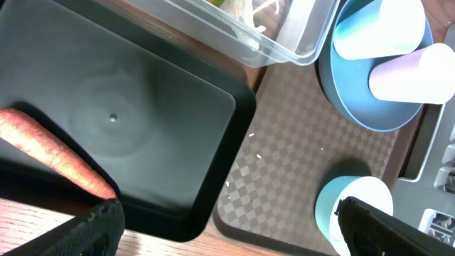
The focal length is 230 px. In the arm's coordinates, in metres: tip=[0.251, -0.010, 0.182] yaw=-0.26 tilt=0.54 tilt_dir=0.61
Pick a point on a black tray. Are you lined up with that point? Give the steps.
Black tray: pixel (149, 112)
Spot straight below the gripper: (170, 148)
Gap right in the picture ≈ -0.023 m
Gap up in the picture ≈ 0.041 m
Picture right, in the arm's axes = (cos(yaw), sin(yaw)) = (cos(-0.26), sin(-0.26)) = (0.966, -0.257)
Picture up, in the arm's axes = (-sin(yaw), cos(yaw)) = (0.257, 0.966)
Move = gap right * picture right + gap up * picture up = -0.023 * (0.966, -0.257) + 0.041 * (0.257, 0.966) = (-0.012, 0.046) m
Goal = tip + move = (0.251, -0.010) + (-0.012, 0.046) = (0.239, 0.036) m
Distance to move = sqrt((-0.012)^2 + 0.046^2) = 0.048 m
Lined up (within 0.02 m)? 0.048 >= 0.02, so no
